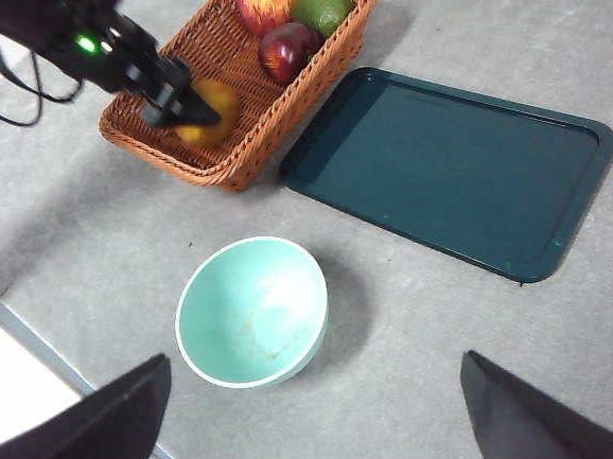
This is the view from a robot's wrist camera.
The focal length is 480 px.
Input: Let me know the depth of the dark red fruit. A rough figure will do.
Output: 47 cm.
Input: Now determine: the bowl or the yellow-brown fruit, which is farther from the camera?
Output: The yellow-brown fruit.
Input: The dark rectangular tray — depth? A rough figure will do.
Output: 43 cm.
